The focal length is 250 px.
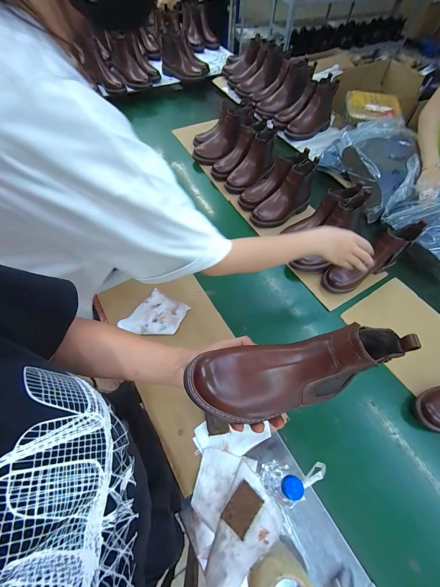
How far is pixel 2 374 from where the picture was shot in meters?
0.19

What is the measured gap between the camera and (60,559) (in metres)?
0.17

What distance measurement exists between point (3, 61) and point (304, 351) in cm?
46.1

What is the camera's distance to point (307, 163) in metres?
0.82

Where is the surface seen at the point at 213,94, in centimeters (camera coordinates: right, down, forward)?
(-3.3, -103.2, 130.8)

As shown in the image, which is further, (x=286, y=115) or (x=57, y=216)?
(x=286, y=115)

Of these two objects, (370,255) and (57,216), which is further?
(370,255)

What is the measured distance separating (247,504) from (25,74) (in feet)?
2.24

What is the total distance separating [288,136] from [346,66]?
65.51 inches

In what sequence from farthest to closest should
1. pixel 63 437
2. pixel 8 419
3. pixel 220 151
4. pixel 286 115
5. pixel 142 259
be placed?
pixel 286 115 > pixel 220 151 > pixel 142 259 > pixel 63 437 > pixel 8 419

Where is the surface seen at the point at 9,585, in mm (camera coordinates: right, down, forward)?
(-126, 173, 150)

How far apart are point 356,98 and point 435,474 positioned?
1834mm

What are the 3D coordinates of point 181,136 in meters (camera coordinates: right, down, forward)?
(-0.171, -0.688, 1.107)

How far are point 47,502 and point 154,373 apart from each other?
0.20 metres

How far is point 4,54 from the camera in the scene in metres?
0.26

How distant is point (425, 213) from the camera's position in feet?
2.54

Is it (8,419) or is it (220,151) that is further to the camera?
(220,151)

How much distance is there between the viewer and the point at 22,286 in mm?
268

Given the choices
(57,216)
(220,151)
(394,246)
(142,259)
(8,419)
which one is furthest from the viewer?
(220,151)

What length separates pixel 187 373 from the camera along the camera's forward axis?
0.30 m

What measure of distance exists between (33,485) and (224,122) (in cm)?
109.2

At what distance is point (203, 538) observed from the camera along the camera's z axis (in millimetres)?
424

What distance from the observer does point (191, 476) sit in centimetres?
47.8
